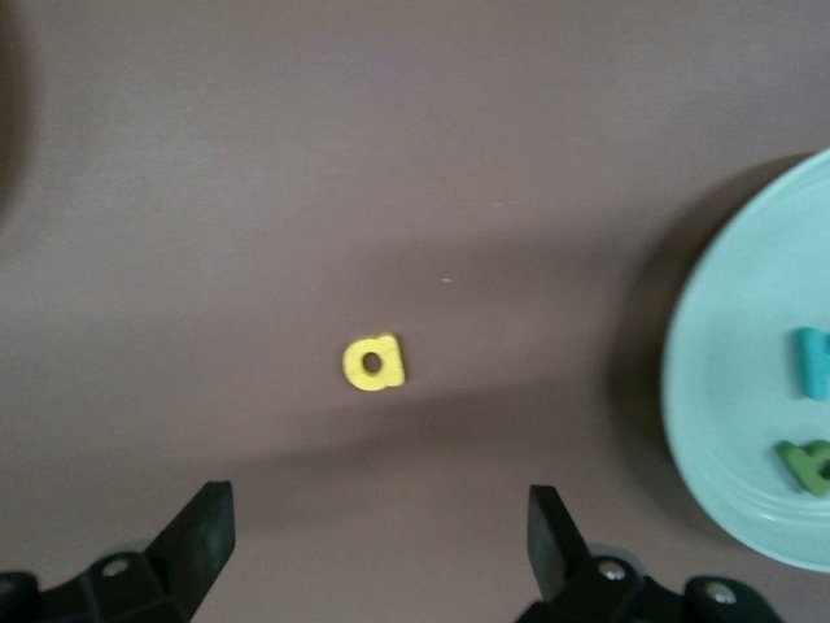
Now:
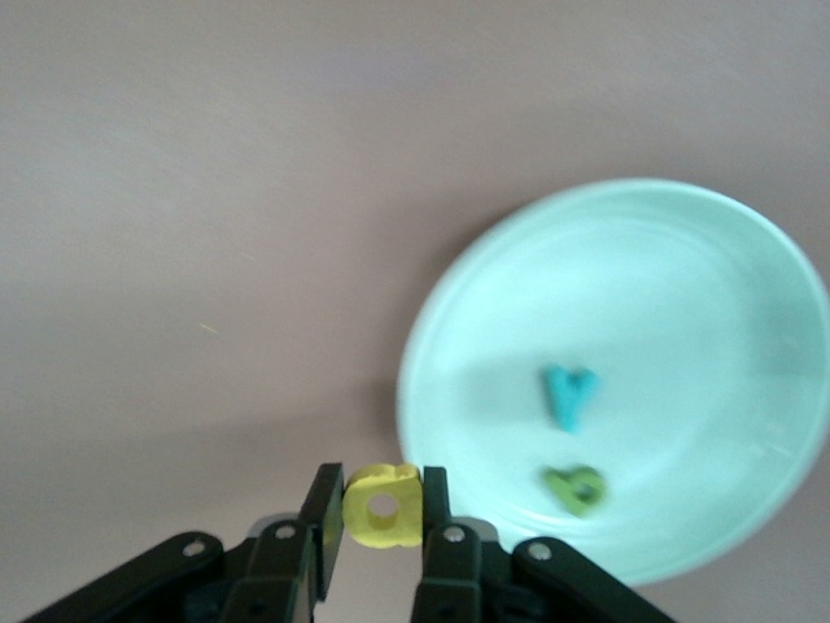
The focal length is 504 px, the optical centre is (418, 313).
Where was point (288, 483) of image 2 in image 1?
[505, 454]
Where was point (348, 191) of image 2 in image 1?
[606, 138]
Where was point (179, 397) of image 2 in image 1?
[403, 357]
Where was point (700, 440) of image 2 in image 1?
out of view
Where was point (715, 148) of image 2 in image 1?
out of view
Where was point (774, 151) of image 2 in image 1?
out of view
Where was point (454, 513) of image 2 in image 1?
[698, 486]
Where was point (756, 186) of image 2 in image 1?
out of view
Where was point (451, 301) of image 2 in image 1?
[723, 251]
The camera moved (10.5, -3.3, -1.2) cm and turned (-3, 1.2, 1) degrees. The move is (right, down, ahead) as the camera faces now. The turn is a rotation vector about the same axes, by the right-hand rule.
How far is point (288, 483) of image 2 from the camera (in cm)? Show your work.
In image 1: (505, 454)
Lens distortion: small
Corrected for the turn = (505, 454) rotated by (3, -1.2, -1) degrees = (495, 424)
Disparity in x = 495 − 288 = 207 px
Pixels from centre = 495 − 418 = 77 px
Depth = (focal length × move right − pixels from centre × move ahead) ÷ disparity = (504 × 10.5 − 77 × (-1.2)) ÷ 207 = (5292 − (-92.4)) ÷ 207 = 5384.4 ÷ 207 = 26.0 cm
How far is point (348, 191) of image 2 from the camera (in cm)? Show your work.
In image 1: (606, 138)
Lens distortion: small
Corrected for the turn = (606, 138) rotated by (3, -1.2, -1) degrees = (594, 106)
Disparity in x = 594 − 348 = 246 px
Pixels from centre = 594 − 418 = 176 px
Depth = (focal length × move right − pixels from centre × move ahead) ÷ disparity = (504 × 10.5 − 176 × (-1.2)) ÷ 246 = (5292 − (-211.2)) ÷ 246 = 5503.2 ÷ 246 = 22.4 cm
